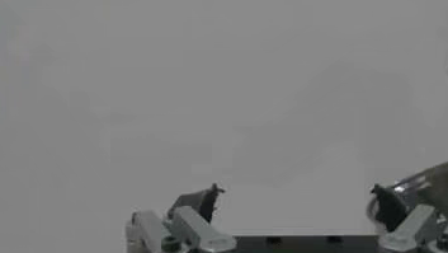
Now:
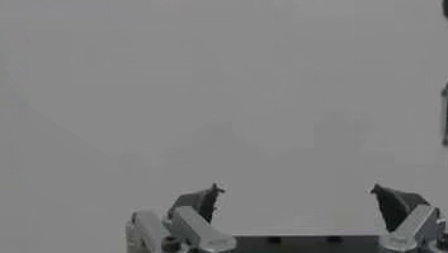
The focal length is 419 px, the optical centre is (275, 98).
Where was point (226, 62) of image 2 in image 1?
[228, 4]
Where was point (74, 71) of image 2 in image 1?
[77, 15]
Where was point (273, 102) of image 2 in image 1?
[275, 43]
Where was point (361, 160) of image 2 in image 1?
[361, 100]
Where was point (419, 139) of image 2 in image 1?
[419, 79]
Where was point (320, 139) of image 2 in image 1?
[322, 79]
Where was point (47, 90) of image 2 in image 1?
[51, 34]
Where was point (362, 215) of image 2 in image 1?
[362, 153]
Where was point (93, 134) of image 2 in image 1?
[99, 76]
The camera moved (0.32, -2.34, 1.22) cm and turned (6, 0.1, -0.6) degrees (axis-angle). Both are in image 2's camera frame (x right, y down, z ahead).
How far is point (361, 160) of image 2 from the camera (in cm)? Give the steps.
Match in image 1: (361, 100)
Lens distortion: small
Without the rotation = (361, 100) rotated by (-6, -0.1, 0.6) degrees = (361, 145)
Parallax in y = 145 − 160 = -15 px
Pixels from centre = 145 − 98 = 47 px
Depth = (focal length × move down − pixels from centre × move ahead) ÷ parallax = (419 × (-2.34) − 47 × 1.22) ÷ (-15) = (-980.46 − 57.34) ÷ (-15) = -1037.8 ÷ (-15) = 69.2 cm
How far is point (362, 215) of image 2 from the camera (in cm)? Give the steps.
Match in image 1: (362, 153)
Lens distortion: small
Without the rotation = (362, 153) rotated by (-6, -0.1, 0.6) degrees = (362, 199)
Parallax in y = 199 − 215 = -16 px
Pixels from centre = 199 − 98 = 101 px
Depth = (focal length × move down − pixels from centre × move ahead) ÷ parallax = (419 × (-2.34) − 101 × 1.22) ÷ (-16) = (-980.46 − 123.22) ÷ (-16) = -1103.68 ÷ (-16) = 69.0 cm
